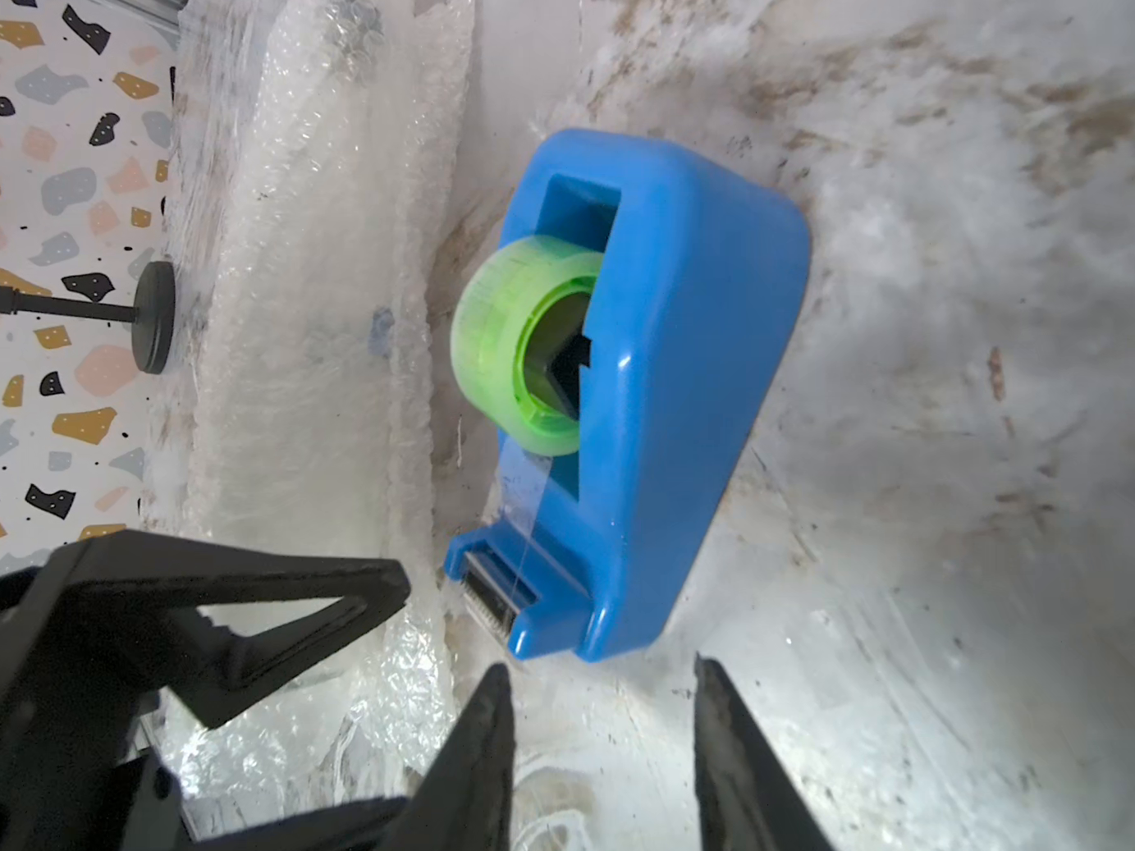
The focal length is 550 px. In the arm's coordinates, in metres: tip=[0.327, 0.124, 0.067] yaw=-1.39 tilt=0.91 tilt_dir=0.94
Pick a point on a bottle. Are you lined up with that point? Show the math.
Bottle: at (366, 177)
Spot straight below the gripper: (750, 627)
Gap right in the image ≈ -0.142 m
Gap up in the image ≈ 0.142 m
Image right, in the arm's axes = (cos(yaw), sin(yaw)) = (cos(-1.39), sin(-1.39)) = (0.180, -0.984)
Image up, in the arm's axes = (-sin(yaw), cos(yaw)) = (0.984, 0.180)
Move = gap right × image right + gap up × image up = -0.142 × (0.180, -0.984) + 0.142 × (0.984, 0.180) = (0.114, 0.165) m
Goal = tip + move = (0.327, 0.124) + (0.114, 0.165) = (0.441, 0.289) m
Distance to move = √(0.114² + 0.165²) = 0.201 m
Lined up (within 0.02 m)? 0.201 ≥ 0.02, so no
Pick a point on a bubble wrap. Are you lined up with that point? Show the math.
Bubble wrap: at (304, 317)
Spot straight below the gripper: (750, 627)
Gap right in the image ≈ -0.159 m
Gap up in the image ≈ 0.089 m
Image right, in the arm's axes = (cos(yaw), sin(yaw)) = (cos(-1.39), sin(-1.39)) = (0.180, -0.984)
Image up, in the arm's axes = (-sin(yaw), cos(yaw)) = (0.984, 0.180)
Move = gap right × image right + gap up × image up = -0.159 × (0.180, -0.984) + 0.089 × (0.984, 0.180) = (0.059, 0.172) m
Goal = tip + move = (0.327, 0.124) + (0.059, 0.172) = (0.386, 0.296) m
Distance to move = √(0.059² + 0.172²) = 0.182 m
Lined up (within 0.02 m)? 0.182 ≥ 0.02, so no
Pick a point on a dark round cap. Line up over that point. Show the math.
Dark round cap: at (350, 25)
Spot straight below the gripper: (750, 627)
Gap right in the image ≈ -0.138 m
Gap up in the image ≈ 0.196 m
Image right, in the arm's axes = (cos(yaw), sin(yaw)) = (cos(-1.39), sin(-1.39)) = (0.180, -0.984)
Image up, in the arm's axes = (-sin(yaw), cos(yaw)) = (0.984, 0.180)
Move = gap right × image right + gap up × image up = -0.138 × (0.180, -0.984) + 0.196 × (0.984, 0.180) = (0.168, 0.171) m
Goal = tip + move = (0.327, 0.124) + (0.168, 0.171) = (0.495, 0.295) m
Distance to move = √(0.168² + 0.171²) = 0.240 m
Lined up to begin with (within 0.02 m)? 0.240 ≥ 0.02, so no
